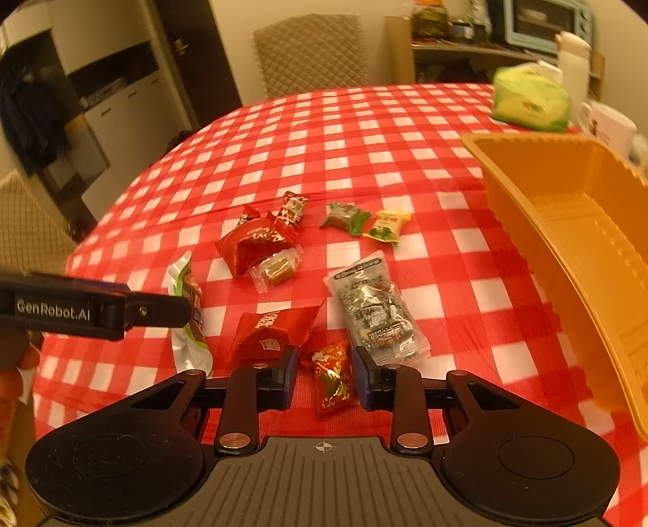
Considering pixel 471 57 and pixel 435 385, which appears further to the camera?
pixel 471 57

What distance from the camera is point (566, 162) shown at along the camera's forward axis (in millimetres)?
234

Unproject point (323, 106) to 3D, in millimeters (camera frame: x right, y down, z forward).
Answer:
(0, -331, 512)

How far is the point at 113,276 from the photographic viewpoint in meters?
0.299

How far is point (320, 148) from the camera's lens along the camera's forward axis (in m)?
0.391

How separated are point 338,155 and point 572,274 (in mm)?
315

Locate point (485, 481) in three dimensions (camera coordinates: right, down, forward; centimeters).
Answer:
(3.0, 3.7, 4.1)

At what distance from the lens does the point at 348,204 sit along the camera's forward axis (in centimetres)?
27.3

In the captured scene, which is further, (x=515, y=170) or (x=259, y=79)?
(x=259, y=79)

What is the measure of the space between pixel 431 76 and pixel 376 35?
31.5cm

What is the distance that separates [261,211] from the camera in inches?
12.06

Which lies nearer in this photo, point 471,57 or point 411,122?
point 411,122

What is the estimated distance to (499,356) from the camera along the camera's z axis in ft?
0.559

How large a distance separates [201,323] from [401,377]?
18.5 cm

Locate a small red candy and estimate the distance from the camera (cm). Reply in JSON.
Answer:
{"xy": [330, 379], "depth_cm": 17.0}

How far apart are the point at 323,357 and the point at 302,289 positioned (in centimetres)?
7.2

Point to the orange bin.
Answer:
(567, 243)

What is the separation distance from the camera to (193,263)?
0.283 metres

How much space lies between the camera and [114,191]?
1.816 metres
